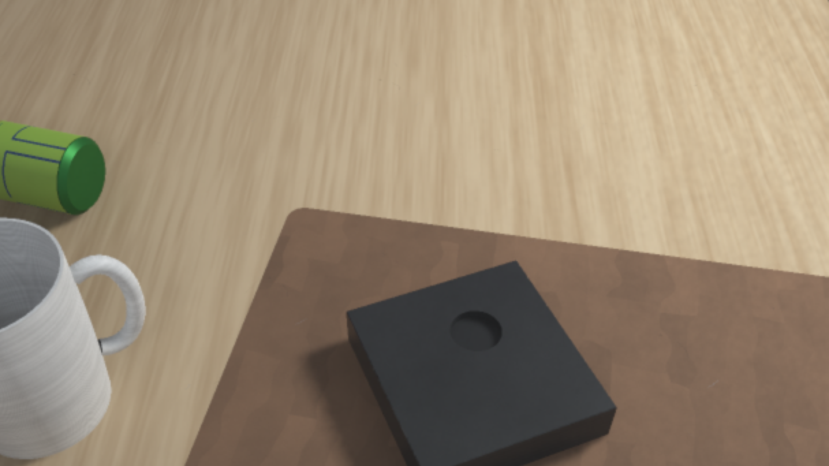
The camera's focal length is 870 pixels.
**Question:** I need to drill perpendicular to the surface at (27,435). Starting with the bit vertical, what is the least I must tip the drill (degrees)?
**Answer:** approx. 87 deg

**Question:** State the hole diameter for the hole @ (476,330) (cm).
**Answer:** approx. 3.0 cm

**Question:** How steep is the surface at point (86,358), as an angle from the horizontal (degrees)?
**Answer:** approx. 88 deg

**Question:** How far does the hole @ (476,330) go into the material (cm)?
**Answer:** approx. 0.5 cm

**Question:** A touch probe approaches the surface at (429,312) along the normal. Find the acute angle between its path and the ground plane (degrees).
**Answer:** approx. 90 deg

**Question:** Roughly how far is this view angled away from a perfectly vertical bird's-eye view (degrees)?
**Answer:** approx. 46 deg

